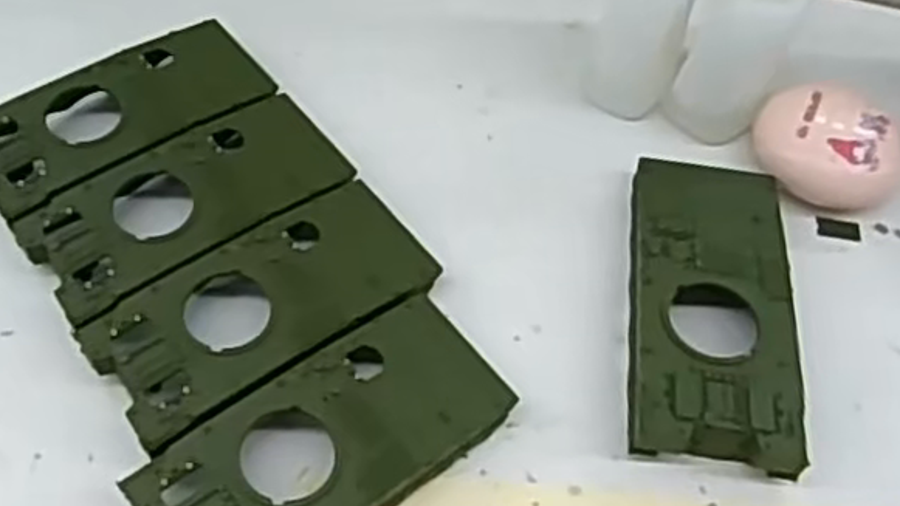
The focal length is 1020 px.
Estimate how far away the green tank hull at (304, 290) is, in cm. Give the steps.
Opposite edges: (129, 415), (418, 240)
Real size ≈ 10.4 cm
Apparent size = sqrt((418 - 129)^2 + (415 - 240)^2) = 338 px
Distance from the camera = focal length * real size / apparent size = 1020 * 10.4 / 338 = 31.4 cm
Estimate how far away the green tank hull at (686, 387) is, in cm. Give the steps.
Opposite edges: (722, 169), (716, 460)
Real size ≈ 9.0 cm
Apparent size = sqrt((722 - 716)^2 + (460 - 169)^2) = 291 px
Distance from the camera = focal length * real size / apparent size = 1020 * 9.0 / 291 = 31.5 cm
